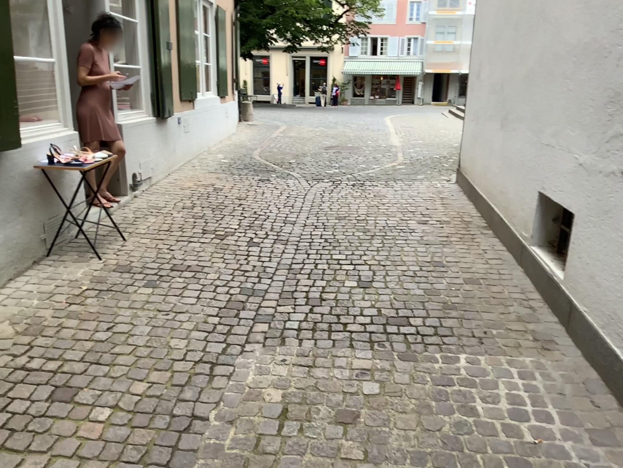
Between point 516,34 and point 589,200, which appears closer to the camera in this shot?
point 589,200

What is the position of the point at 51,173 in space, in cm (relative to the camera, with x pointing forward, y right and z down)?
(357, -177, -42)

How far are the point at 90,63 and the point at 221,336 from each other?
2970 millimetres

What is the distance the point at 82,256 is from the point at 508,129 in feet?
11.1

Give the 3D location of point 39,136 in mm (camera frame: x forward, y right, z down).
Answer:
(3670, -1901, -694)

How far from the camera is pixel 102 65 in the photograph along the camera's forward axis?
175 inches

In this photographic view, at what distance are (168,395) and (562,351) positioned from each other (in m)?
1.92

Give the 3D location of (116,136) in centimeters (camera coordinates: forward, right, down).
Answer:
(475, -174, -90)

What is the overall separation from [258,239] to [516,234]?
6.51 feet

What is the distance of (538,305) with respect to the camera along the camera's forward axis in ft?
10.1

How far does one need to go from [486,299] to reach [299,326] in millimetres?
1184

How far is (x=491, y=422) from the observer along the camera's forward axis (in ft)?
6.86

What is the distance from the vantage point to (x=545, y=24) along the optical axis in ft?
10.8

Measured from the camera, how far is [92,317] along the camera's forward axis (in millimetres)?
2889

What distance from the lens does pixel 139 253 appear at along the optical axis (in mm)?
3826

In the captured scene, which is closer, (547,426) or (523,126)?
(547,426)

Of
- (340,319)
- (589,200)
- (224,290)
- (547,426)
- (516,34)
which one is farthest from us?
(516,34)

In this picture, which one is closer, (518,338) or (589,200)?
(589,200)

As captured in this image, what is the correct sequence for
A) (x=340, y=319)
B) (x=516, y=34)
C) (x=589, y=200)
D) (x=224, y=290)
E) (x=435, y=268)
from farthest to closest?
(x=516, y=34) → (x=435, y=268) → (x=224, y=290) → (x=340, y=319) → (x=589, y=200)

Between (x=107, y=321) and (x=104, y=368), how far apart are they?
46 centimetres

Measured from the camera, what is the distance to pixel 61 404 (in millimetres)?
2166

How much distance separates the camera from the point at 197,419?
6.96 ft

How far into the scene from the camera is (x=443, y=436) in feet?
6.59
